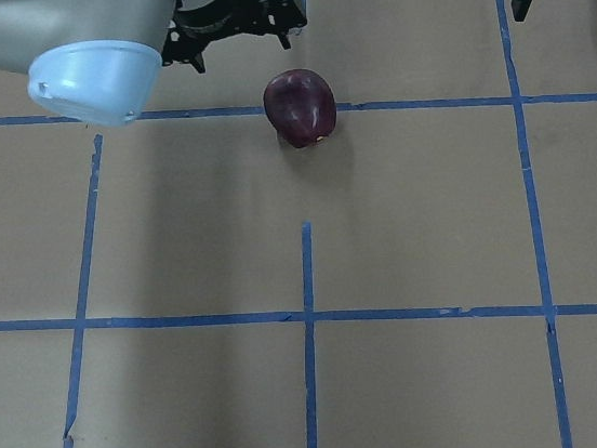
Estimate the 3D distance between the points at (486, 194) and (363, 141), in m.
0.147
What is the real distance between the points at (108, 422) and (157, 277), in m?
0.149
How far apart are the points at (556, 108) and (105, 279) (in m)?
0.540
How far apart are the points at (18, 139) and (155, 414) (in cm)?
35.7
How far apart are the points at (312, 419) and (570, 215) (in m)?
0.349
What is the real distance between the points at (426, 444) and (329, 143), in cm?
32.8
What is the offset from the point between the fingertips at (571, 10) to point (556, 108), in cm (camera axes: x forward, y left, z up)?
24.0, -7.3, -7.8
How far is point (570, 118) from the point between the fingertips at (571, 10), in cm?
26.6
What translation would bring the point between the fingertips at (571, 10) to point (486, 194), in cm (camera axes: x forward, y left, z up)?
20.4, 1.7, -17.2
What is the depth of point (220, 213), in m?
0.836
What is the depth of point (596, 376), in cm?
74.6
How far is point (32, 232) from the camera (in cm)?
83.8
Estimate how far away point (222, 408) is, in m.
0.751
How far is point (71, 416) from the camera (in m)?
0.756
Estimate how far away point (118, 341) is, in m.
0.786
